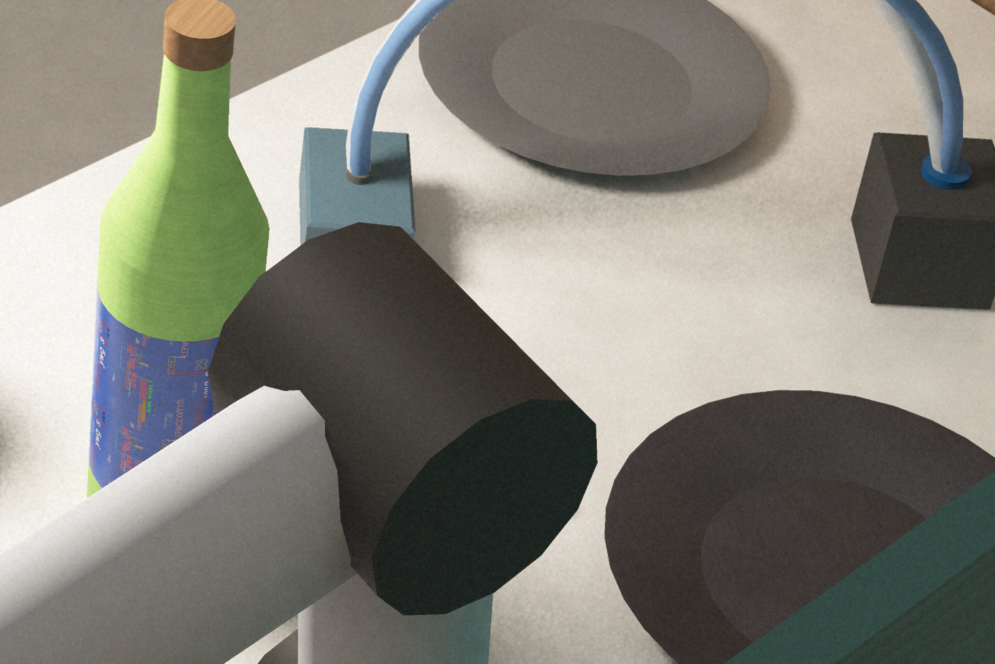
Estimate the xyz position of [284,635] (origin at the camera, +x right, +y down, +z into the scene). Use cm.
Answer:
(-10.1, 14.4, 140.9)

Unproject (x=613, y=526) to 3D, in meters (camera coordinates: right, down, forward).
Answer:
(0.057, 0.096, 1.466)

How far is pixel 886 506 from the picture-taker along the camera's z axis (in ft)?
4.992

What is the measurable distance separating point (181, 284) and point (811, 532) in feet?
1.229

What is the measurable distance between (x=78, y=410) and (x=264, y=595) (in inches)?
21.47

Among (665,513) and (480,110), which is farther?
(480,110)

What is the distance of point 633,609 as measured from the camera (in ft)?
4.674

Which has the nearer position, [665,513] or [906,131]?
[665,513]

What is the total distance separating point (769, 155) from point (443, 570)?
778 millimetres

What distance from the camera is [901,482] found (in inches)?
60.31

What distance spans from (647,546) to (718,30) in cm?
44.8

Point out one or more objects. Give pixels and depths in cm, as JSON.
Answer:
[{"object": "bottle", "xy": [172, 254], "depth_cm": 130.3}]

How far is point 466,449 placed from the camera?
96.7cm

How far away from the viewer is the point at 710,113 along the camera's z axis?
174.6 centimetres

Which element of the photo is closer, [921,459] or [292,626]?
[292,626]

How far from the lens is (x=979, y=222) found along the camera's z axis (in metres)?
1.612

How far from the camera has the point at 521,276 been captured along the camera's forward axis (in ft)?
5.341

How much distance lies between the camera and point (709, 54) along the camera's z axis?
1789 millimetres
